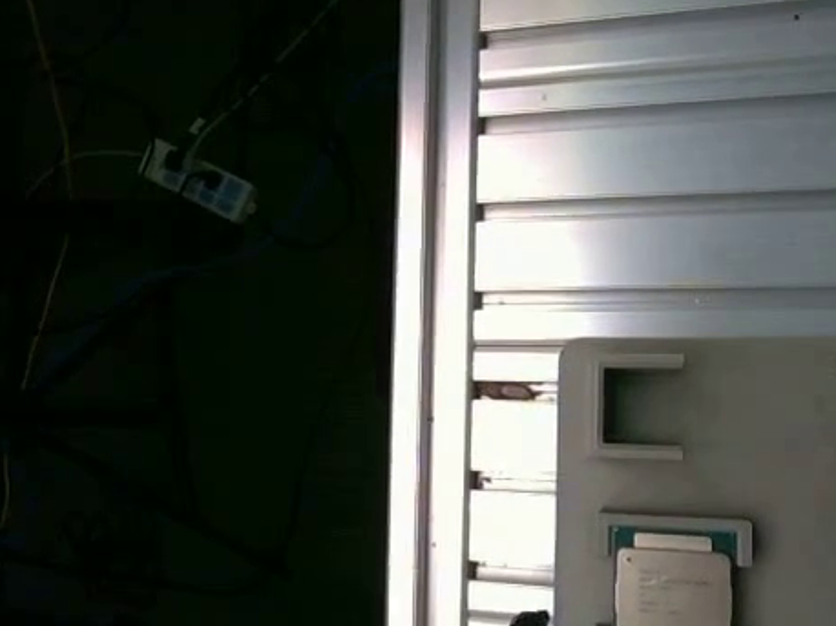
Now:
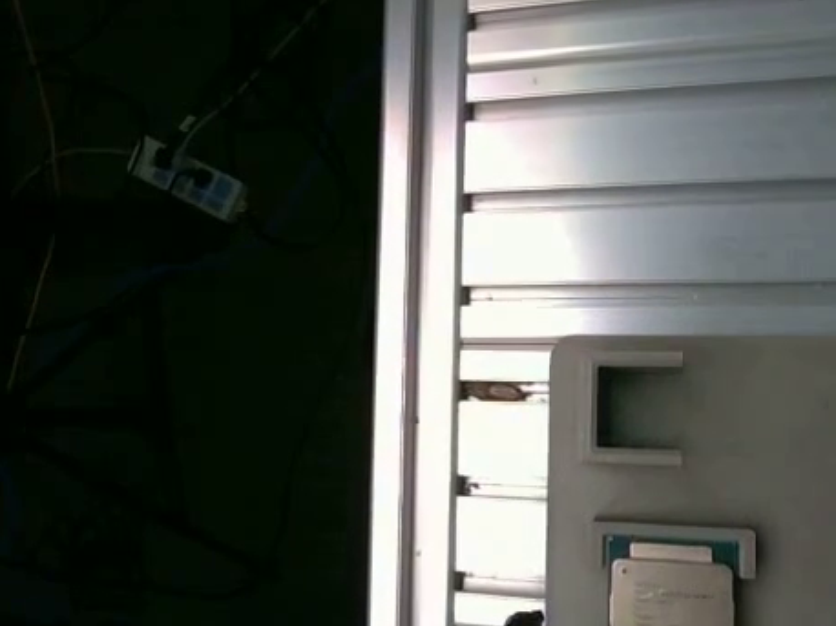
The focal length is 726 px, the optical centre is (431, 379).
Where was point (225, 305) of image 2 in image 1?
[235, 305]
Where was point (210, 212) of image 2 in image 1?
[221, 214]
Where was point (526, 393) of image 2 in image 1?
[536, 392]
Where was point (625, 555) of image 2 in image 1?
[629, 545]
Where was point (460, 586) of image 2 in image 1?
[474, 575]
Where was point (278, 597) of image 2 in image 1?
[288, 592]
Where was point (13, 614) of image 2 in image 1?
[27, 609]
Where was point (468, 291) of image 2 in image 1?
[480, 295]
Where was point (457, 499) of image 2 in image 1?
[470, 493]
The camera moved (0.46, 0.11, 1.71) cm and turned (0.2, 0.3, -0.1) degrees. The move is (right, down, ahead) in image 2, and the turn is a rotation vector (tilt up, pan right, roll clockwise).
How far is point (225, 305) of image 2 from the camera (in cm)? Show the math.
In image 1: (235, 305)
Lens distortion: small
Corrected for the turn = (235, 305) rotated by (-0.2, -0.3, 0.1) degrees = (231, 307)
Parallax in x = 231 - 225 = 6 px, too small to triangulate
Depth ≈ 116.9 cm
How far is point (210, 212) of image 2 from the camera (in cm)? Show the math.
In image 1: (221, 214)
Lens distortion: small
Corrected for the turn = (221, 214) rotated by (-0.2, -0.3, 0.1) degrees = (217, 216)
Parallax in x = 217 - 210 = 7 px, too small to triangulate
Depth ≈ 119.0 cm
